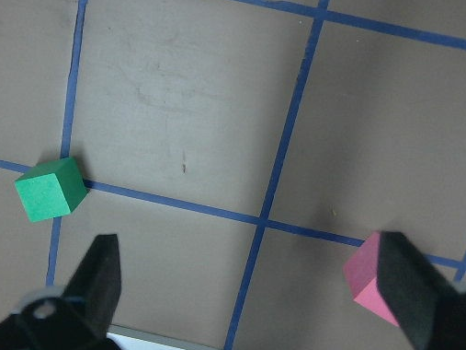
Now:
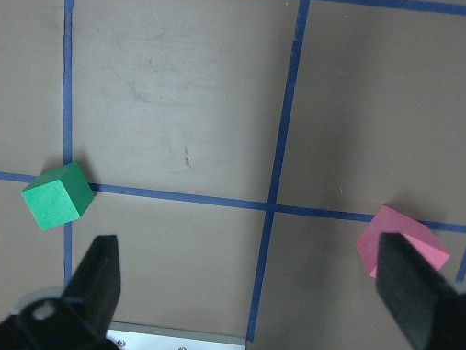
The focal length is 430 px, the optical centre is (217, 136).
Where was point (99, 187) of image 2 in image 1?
[93, 184]
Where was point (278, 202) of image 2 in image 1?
[271, 217]
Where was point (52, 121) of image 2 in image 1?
[54, 113]
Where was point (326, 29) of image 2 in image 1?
[336, 51]
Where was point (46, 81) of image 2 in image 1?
[52, 73]
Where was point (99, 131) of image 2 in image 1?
[99, 128]
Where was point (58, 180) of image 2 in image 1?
[52, 174]
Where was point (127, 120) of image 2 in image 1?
[128, 120]
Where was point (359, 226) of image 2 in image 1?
[349, 249]
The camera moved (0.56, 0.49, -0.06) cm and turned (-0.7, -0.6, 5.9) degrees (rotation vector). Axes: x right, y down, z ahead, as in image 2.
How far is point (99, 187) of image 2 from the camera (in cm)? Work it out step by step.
Same point in image 1: (93, 184)
Lens distortion: small
Without the rotation = (93, 184) rotated by (0.7, 0.6, -5.9) degrees = (103, 191)
Shift in x = 103 - 99 = 4 px, too small to triangulate
Depth by eye ~ 50.7 cm
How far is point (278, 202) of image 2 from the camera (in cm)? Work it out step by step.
Same point in image 1: (271, 217)
Lens distortion: small
Without the rotation = (271, 217) rotated by (0.7, 0.6, -5.9) degrees = (283, 205)
Shift in x = 283 - 278 = 5 px, too small to triangulate
Depth by eye ~ 50.1 cm
